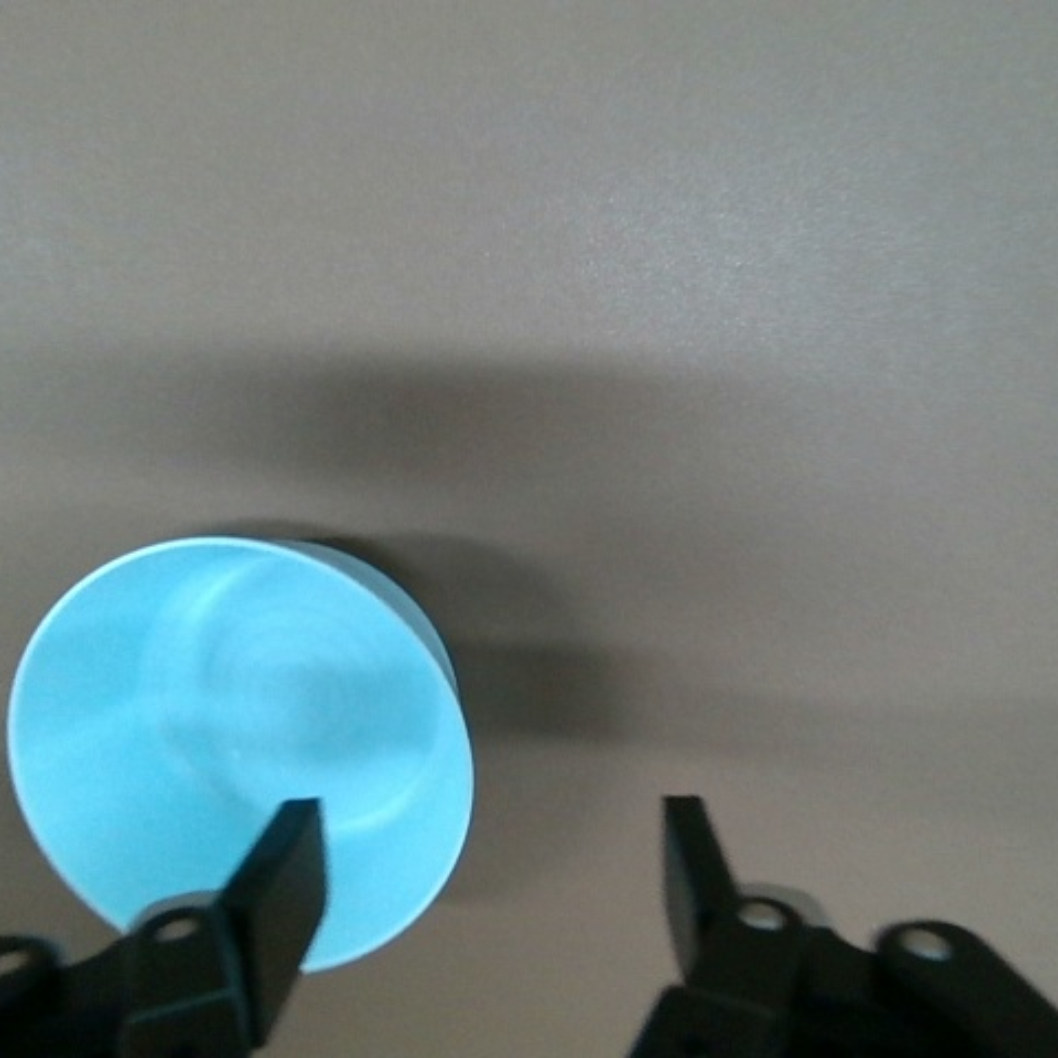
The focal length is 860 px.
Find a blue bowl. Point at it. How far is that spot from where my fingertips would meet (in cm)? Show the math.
Where the fingertips would meet: at (493, 843), depth: about 16.4 cm
Blue bowl: at (219, 677), depth: about 25.7 cm
Ahead = object depth - fingertip depth = 25.7 - 16.4 = 9.3 cm
Right of the fingertips: about -8.9 cm
Down from the fingertips: about -1.6 cm
Straight-line distance = sqrt(ahead^2 + right^2 + down^2) = sqrt(9.3^2 + (-8.9)^2 + (-1.6)^2) = 13.0 cm
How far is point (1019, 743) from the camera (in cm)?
24.6
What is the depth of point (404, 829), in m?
0.243
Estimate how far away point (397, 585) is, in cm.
25.0
